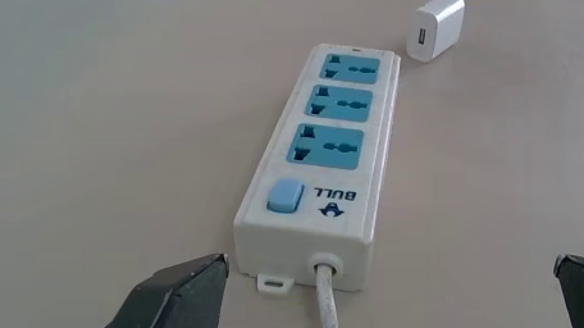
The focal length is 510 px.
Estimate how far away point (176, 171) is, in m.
0.28
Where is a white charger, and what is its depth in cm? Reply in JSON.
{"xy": [438, 19], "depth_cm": 34.9}
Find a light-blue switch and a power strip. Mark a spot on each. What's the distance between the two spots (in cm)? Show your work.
Light-blue switch: pixel (287, 192), depth: about 20.3 cm
Power strip: pixel (308, 213), depth: about 19.9 cm
Offset across the image: about 1.2 cm
Depth offset = 20.3 - 19.9 = 0.4 cm
Distance = sqrt(offset across the image^2 + depth offset^2) = sqrt(1.2^2 + 0.4^2) = 1.3 cm
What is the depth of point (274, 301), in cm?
21.6
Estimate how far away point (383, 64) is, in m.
0.29
